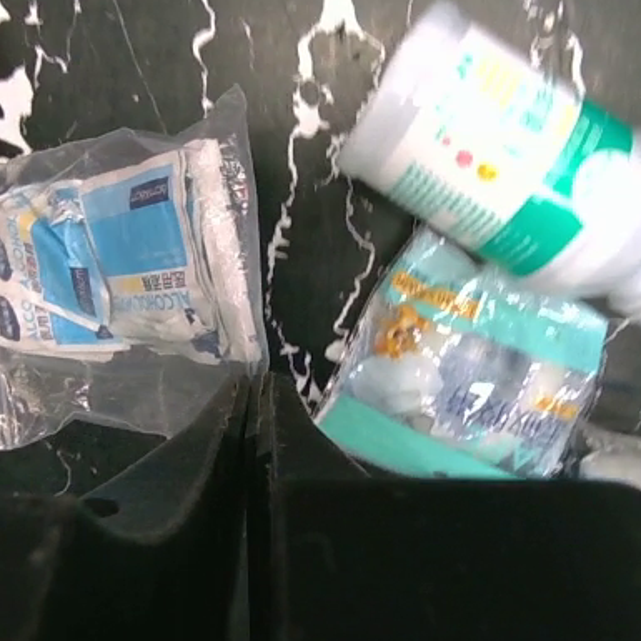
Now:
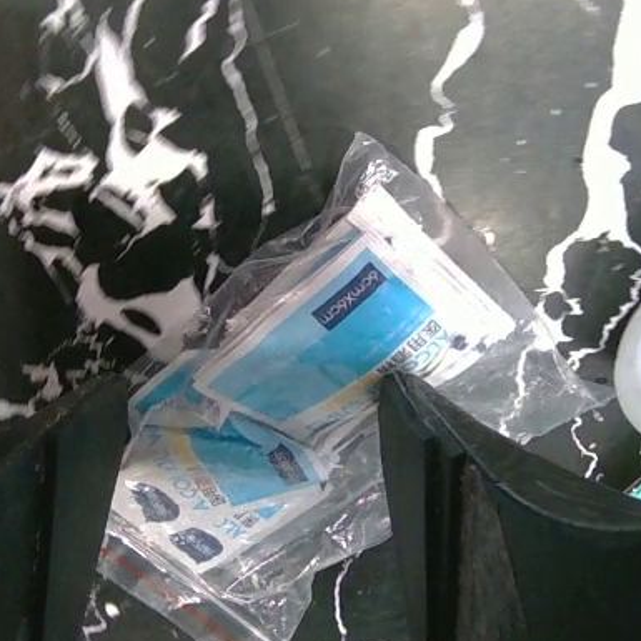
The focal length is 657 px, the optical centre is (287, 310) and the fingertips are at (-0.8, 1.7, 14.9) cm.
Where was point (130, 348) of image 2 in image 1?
out of view
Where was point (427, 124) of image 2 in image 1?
out of view
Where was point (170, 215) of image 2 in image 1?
[7, 14]
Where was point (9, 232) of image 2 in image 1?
out of view
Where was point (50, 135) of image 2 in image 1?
out of view
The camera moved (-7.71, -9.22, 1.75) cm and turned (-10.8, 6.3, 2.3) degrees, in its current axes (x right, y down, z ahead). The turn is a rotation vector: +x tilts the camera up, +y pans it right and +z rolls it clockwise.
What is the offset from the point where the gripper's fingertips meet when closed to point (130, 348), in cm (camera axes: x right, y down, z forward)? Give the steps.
In image 1: out of view, so can't triangulate
Depth ≈ 15.1 cm
Right of the camera = (x - centre x) × depth / focal length = (130 - 287) × 15.1 / 657 = -3.6 cm
Down from the camera = (y - centre y) × depth / focal length = (348 - 310) × 15.1 / 657 = 0.9 cm
From the fingertips = (right, down, depth) - fingertips = (-3.6, 0.9, 15.1) - (-0.8, 1.7, 14.9) = (-2.8, -0.8, 0.2) cm
If I closed now, would that point be between the fingertips? maybe
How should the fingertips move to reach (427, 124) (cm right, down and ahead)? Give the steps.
In image 1: out of view, so can't triangulate
Depth ≈ 13.1 cm
Right of the camera = (x - centre x) × depth / focal length = (427 - 287) × 13.1 / 657 = 2.8 cm
Down from the camera = (y - centre y) × depth / focal length = (124 - 310) × 13.1 / 657 = -3.7 cm
From the fingertips = (right, down, depth) - fingertips = (2.8, -3.7, 13.1) - (-0.8, 1.7, 14.9) = (3.6, -5.4, -1.8) cm
If I closed now, would that point be between the fingertips? no
